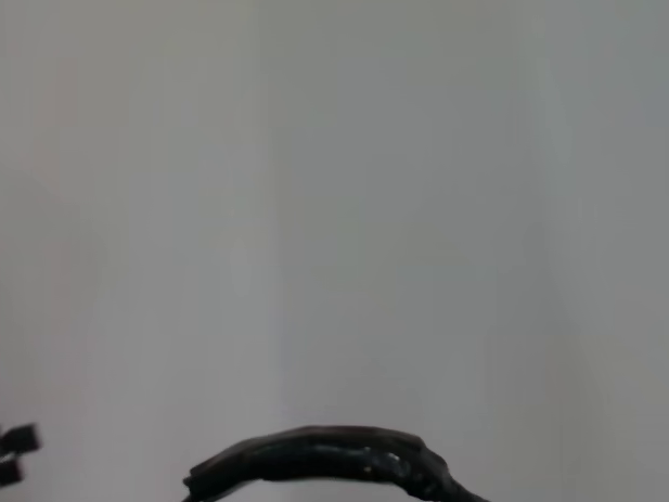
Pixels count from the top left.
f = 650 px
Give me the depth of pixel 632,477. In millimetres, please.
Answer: 430 millimetres
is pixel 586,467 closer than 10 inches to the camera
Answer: nope
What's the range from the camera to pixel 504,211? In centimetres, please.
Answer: 47 centimetres
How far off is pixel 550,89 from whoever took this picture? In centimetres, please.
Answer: 44 centimetres
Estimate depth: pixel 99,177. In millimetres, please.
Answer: 691 millimetres
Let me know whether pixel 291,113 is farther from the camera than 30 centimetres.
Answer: yep
